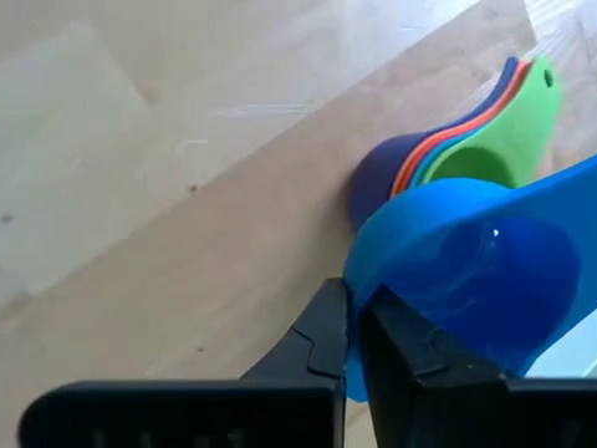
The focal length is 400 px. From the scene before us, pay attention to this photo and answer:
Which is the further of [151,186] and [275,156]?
[275,156]

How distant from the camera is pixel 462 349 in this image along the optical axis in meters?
0.07

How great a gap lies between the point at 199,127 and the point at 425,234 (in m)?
0.16

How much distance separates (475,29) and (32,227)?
29.0 cm

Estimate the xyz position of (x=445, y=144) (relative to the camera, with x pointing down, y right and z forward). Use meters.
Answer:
(-0.040, 0.074, 0.200)

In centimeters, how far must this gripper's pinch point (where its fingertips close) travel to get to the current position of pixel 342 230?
14.8

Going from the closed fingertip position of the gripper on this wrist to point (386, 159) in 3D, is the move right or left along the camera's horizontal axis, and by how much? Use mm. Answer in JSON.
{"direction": "right", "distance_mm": 35}

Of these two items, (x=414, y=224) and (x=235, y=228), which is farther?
(x=235, y=228)

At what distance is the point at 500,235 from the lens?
0.10 metres

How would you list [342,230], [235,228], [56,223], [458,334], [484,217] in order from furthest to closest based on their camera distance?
1. [342,230]
2. [235,228]
3. [56,223]
4. [458,334]
5. [484,217]

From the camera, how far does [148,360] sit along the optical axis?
224mm

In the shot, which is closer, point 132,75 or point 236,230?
point 132,75

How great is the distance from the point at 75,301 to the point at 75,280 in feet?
0.04

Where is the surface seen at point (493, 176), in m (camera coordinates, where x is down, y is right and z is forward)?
(-0.026, 0.105, 0.214)

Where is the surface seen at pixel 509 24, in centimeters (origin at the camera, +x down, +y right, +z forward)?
(-14.0, 14.8, 27.7)

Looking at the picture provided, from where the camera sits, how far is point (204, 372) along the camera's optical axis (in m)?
0.24

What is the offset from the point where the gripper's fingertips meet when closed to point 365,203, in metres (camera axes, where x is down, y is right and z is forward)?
(-0.032, 0.025, 0.122)

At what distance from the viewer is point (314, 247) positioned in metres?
0.25

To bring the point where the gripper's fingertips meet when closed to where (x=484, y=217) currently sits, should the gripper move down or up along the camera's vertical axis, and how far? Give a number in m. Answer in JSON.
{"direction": "up", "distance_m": 0.022}

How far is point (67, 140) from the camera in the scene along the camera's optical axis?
19.5cm

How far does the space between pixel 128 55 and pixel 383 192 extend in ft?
0.47

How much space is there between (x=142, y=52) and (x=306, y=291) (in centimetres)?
16.0

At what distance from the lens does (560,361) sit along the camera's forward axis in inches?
9.71

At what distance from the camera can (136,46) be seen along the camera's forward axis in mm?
199

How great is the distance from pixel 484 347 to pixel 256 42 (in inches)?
7.37

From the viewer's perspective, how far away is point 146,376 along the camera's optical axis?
225 mm

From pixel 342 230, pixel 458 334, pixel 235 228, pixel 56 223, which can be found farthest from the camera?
pixel 342 230
